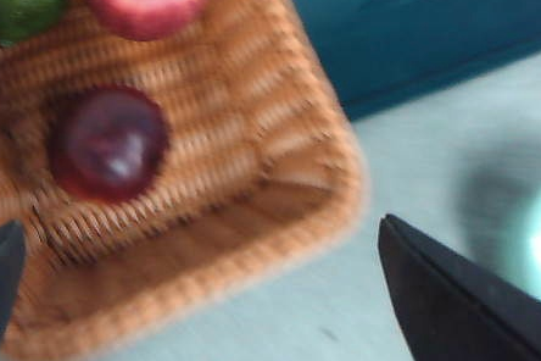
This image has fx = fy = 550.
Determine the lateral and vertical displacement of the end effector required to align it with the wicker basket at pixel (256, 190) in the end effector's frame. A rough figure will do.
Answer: Right: 1 in, then down: 4 in.
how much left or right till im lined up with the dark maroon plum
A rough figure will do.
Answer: Left: 2 in.
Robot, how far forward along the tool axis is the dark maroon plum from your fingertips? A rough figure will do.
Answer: 5 in.
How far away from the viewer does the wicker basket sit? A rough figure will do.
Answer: 13 in.
